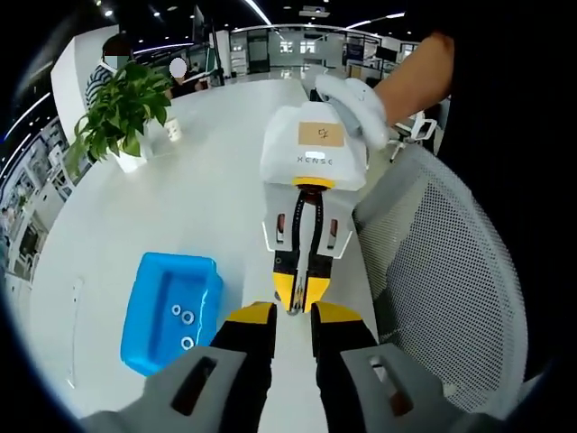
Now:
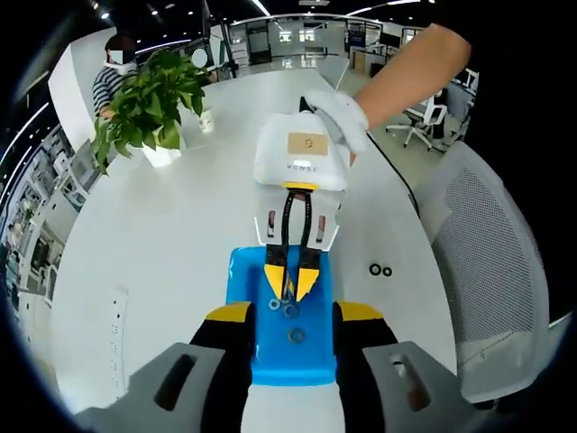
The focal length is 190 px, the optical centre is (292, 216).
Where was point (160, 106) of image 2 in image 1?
[120, 118]
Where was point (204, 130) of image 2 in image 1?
[171, 138]
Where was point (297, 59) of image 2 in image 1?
[296, 70]
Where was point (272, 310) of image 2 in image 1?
[175, 317]
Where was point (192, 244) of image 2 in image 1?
[131, 247]
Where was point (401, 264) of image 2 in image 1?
hidden
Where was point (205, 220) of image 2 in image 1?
[145, 226]
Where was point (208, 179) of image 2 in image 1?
[158, 187]
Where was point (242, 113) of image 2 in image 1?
[210, 122]
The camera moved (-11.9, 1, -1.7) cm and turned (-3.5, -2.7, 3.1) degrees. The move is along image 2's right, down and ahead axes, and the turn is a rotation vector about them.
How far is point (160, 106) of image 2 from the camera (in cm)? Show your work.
In image 1: (120, 118)
Lens distortion: too large to triangulate
Depth ≈ 26.9 cm
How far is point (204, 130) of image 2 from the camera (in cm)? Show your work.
In image 1: (171, 138)
Lens distortion: too large to triangulate
Depth ≈ 56.2 cm
